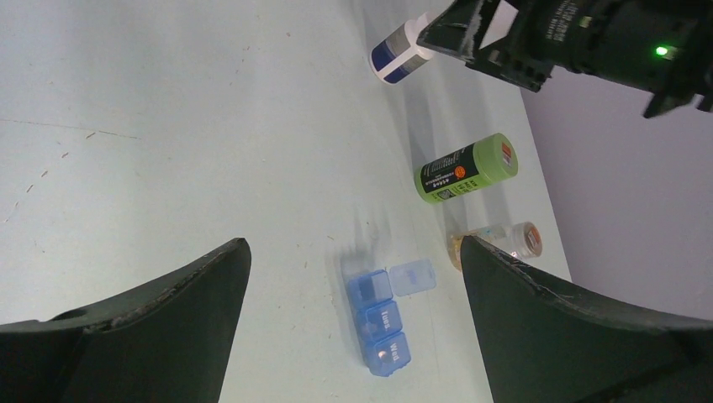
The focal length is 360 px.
forward gap from the fingertips along the tool axis to the green bottle at 481,164: 0.189m.
TCP lateral offset to the green bottle at 481,164: Right by 0.128m.
